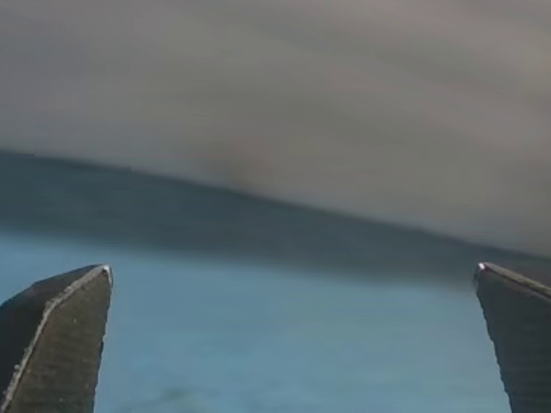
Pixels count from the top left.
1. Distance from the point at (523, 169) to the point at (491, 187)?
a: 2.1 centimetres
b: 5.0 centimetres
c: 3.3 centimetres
b
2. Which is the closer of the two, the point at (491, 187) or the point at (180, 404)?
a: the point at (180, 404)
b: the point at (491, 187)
a
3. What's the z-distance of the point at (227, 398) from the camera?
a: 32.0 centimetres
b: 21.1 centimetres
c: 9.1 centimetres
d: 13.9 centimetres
a
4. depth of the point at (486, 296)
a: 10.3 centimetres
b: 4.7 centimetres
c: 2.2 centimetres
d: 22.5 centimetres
a
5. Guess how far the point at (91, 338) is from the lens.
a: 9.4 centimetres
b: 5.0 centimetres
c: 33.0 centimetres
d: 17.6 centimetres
a
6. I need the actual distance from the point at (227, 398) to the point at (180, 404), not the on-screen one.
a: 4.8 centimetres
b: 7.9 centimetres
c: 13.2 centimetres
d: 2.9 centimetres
d
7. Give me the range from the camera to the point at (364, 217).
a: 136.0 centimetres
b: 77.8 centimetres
b
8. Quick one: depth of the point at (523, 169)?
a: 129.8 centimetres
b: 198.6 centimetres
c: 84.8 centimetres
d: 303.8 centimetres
c
